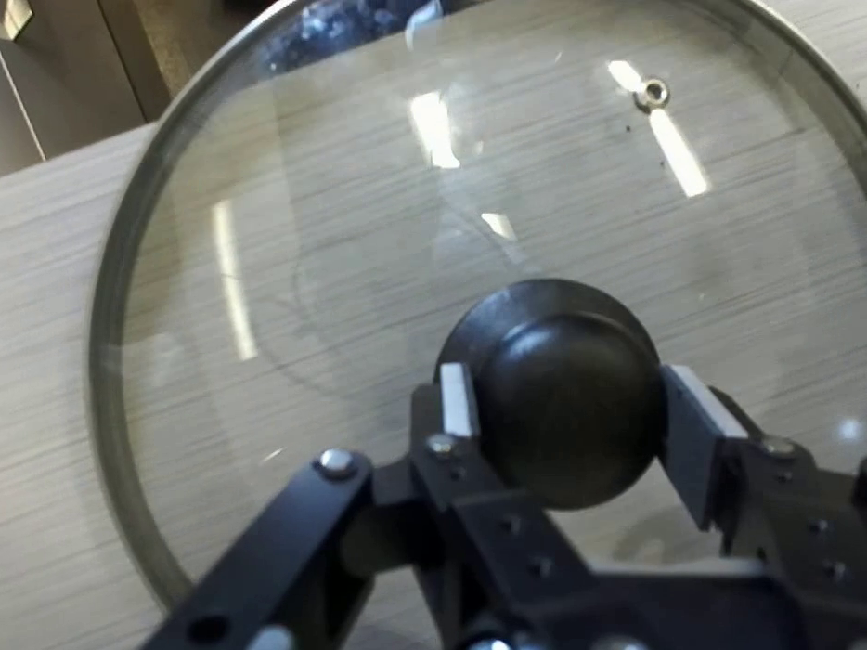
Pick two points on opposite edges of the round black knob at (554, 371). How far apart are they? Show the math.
Actual size: about 5.6 cm
Edges: (509, 285), (619, 494)
Size in pixels = sqrt((619 - 509)^2 + (494 - 285)^2) = 236 px
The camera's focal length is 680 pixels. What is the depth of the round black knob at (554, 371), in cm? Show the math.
Depth = focal length * actual size / size in pixels = 680 * 5.6 / 236 = 16.1 cm
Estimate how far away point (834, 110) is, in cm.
20.9
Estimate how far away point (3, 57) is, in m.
0.609
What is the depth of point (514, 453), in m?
0.153
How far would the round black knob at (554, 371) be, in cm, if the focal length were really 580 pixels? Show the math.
Depth = focal length * actual size / size in pixels = 580 * 5.6 / 236 = 13.8 cm
